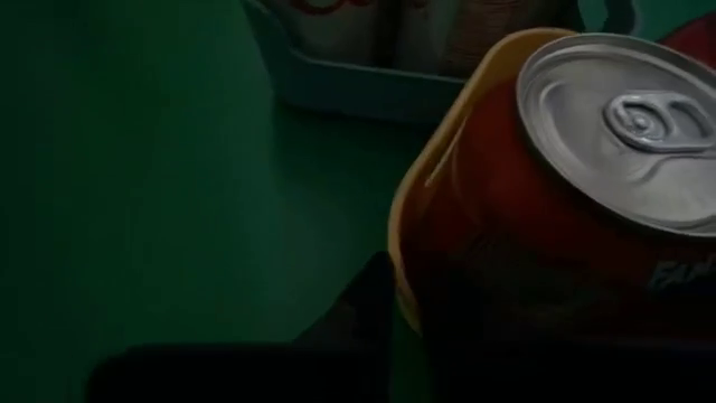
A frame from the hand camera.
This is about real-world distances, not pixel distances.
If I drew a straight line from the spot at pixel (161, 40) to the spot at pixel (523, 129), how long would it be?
In the real scene, the spot at pixel (161, 40) and the spot at pixel (523, 129) are separated by 0.282 meters, point to point.
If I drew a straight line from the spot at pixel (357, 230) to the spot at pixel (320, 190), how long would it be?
In the real scene, the spot at pixel (357, 230) and the spot at pixel (320, 190) are separated by 0.032 meters, point to point.
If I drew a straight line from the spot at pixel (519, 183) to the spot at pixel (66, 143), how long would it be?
In the real scene, the spot at pixel (519, 183) and the spot at pixel (66, 143) are separated by 0.250 meters, point to point.
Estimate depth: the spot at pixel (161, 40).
The camera's distance to the spot at pixel (161, 40) comes out to 0.263 meters.
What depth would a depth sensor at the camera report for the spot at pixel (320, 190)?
From the viewpoint of this photo, the spot at pixel (320, 190) is 0.207 meters away.
